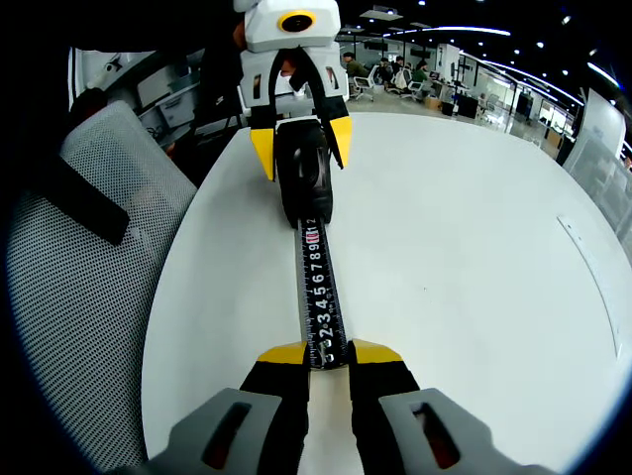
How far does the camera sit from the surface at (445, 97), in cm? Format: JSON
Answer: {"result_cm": 300.6}
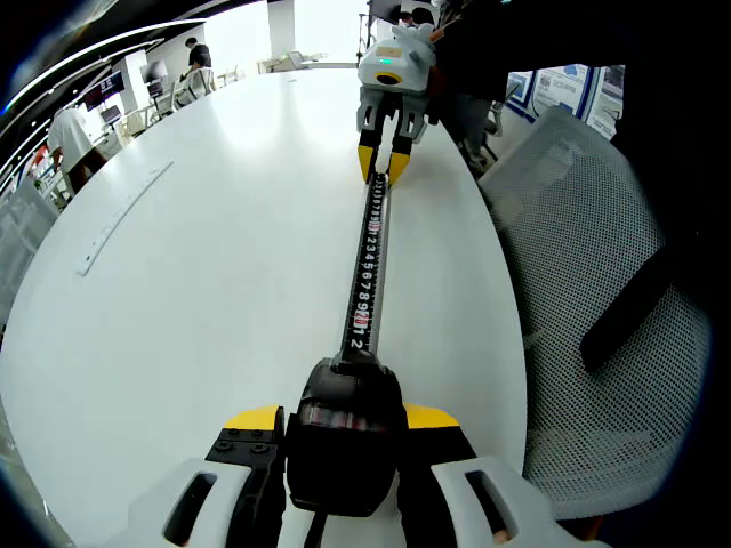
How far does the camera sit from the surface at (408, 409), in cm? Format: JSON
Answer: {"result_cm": 9.3}
